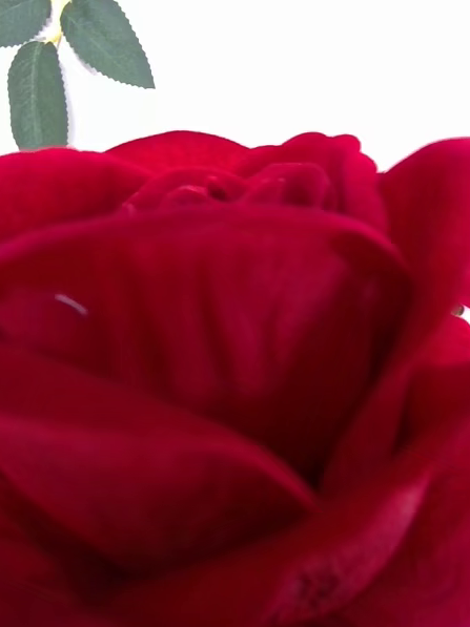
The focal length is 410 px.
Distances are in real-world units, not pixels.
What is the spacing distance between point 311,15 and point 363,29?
0.03 meters

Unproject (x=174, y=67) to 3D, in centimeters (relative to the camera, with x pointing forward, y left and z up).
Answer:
(23.7, 3.5, 14.3)

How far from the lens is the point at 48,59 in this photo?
225mm

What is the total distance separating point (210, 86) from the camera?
0.796 feet

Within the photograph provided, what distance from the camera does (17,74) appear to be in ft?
0.73

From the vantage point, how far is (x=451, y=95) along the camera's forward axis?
0.26m

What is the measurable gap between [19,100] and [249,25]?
13.7 cm

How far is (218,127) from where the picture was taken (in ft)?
0.82

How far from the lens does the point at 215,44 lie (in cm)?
23.6

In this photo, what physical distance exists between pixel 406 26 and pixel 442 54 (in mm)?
29

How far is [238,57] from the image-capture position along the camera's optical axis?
240mm

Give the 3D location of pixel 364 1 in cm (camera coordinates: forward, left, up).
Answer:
(24.0, -7.7, 18.5)

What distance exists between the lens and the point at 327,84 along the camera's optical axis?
0.25 meters

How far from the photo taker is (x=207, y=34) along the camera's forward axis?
0.768 feet

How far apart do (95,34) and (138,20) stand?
2.7 cm

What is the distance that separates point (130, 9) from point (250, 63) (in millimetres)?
72

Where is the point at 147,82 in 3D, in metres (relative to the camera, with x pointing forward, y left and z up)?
(0.235, 0.050, 0.134)

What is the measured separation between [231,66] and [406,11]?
112mm
